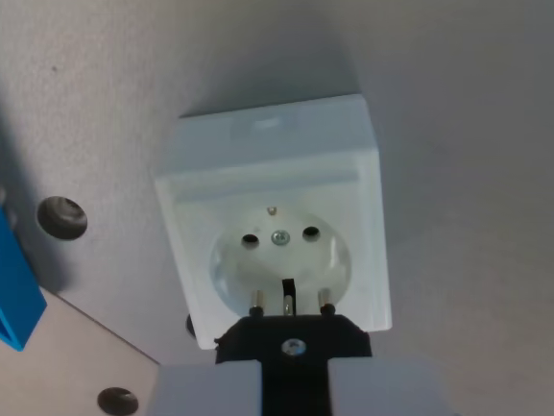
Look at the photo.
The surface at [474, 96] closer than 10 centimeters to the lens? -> No.
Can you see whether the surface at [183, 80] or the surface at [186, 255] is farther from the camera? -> The surface at [183, 80].
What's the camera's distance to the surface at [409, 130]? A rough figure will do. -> Approx. 20 centimeters.
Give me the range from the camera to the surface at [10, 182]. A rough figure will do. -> Approx. 21 centimeters.
